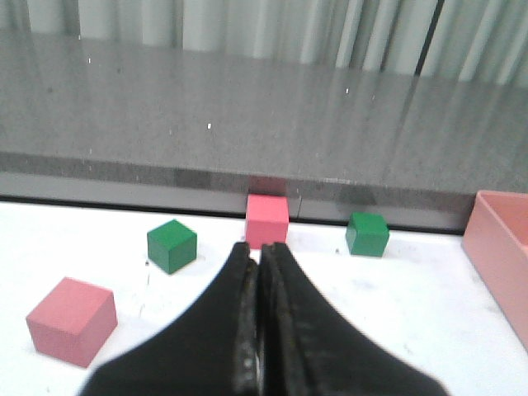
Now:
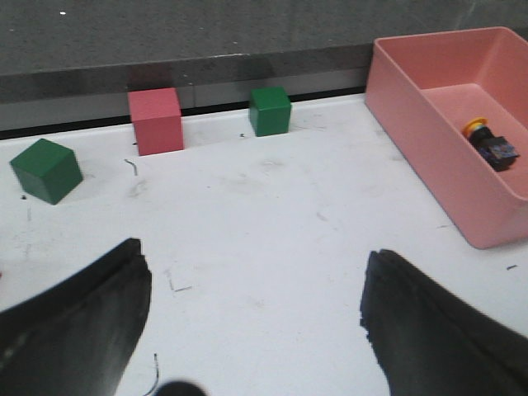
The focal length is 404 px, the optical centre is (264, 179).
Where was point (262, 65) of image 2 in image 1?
[367, 193]
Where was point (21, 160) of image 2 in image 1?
[156, 233]
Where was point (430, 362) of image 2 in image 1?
on the gripper
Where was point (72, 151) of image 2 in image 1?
[195, 234]
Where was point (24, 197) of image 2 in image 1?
[147, 263]
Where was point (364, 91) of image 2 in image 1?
[462, 235]
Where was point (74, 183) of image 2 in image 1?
[189, 260]
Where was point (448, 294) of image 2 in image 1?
on the gripper
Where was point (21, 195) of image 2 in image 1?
[145, 261]
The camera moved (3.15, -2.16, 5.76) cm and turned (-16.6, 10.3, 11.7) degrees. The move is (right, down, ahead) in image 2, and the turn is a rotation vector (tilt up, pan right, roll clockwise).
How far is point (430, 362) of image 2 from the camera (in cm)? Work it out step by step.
Match in image 1: it moves with the camera, so can't triangulate
Estimated depth ≈ 8.2 cm
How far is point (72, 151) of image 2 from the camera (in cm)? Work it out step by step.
Match in image 1: (195, 234)
Lens distortion: small
Without the rotation = (195, 234) rotated by (16.6, -10.3, -11.7) degrees = (118, 138)
Disparity in x = 118 − 72 = 46 px
Pixels from centre = 118 − 264 = -146 px
Depth = (focal length × move right − pixels from centre × move ahead) ÷ disparity = (404 × 3.15 − (-146) × 5.76) ÷ 46 = (1272.6 − (-840.96)) ÷ 46 = 2113.56 ÷ 46 = 45.9 cm
